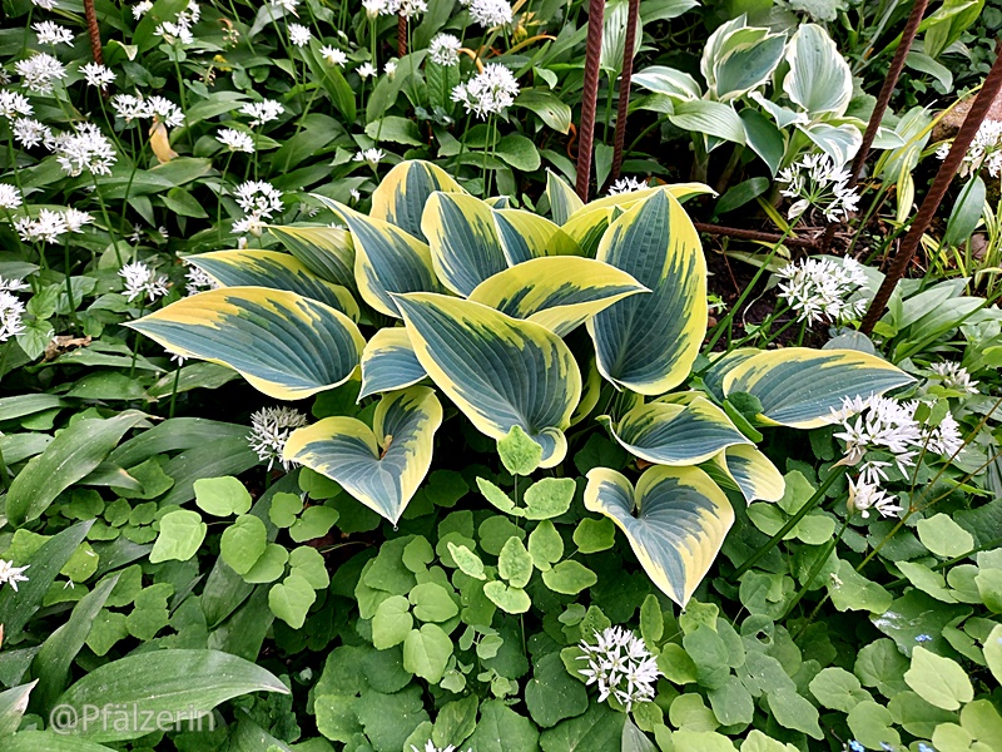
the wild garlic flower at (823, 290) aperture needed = 51 millimetres.
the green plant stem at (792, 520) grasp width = 5 millimetres.
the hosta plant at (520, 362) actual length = 426 millimetres.
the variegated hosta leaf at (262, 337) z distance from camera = 443 millimetres.
